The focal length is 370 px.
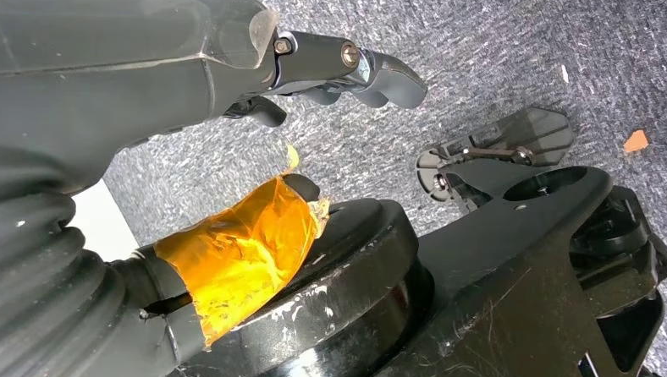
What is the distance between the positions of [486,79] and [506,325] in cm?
55.3

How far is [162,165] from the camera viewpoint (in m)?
1.200

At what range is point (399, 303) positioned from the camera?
0.428 ft

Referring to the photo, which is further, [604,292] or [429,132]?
[429,132]

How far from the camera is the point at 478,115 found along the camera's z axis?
2.062 ft

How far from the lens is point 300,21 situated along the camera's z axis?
755mm

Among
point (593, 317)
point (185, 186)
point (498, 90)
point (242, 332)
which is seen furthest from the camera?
point (185, 186)

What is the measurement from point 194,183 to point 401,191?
69.6cm

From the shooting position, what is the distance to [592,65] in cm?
52.7

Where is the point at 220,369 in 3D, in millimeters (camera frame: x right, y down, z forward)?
(-36, 57, 112)

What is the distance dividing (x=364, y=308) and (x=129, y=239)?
5.163 ft

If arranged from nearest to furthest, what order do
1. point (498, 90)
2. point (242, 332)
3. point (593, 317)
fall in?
point (242, 332), point (593, 317), point (498, 90)

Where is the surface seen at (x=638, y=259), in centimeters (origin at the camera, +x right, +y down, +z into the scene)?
(15.4, 3.6, 18.3)

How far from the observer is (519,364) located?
0.453 feet

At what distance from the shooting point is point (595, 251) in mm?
199

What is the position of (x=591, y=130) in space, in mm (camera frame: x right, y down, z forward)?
(389, -87, 552)

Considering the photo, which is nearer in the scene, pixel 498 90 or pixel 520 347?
pixel 520 347

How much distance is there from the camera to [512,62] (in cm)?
57.7

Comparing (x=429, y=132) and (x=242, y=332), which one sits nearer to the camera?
(x=242, y=332)

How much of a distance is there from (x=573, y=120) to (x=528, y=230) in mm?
489

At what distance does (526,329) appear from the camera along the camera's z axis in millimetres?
143

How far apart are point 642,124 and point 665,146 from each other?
0.142ft

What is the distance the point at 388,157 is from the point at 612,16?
1.316 feet
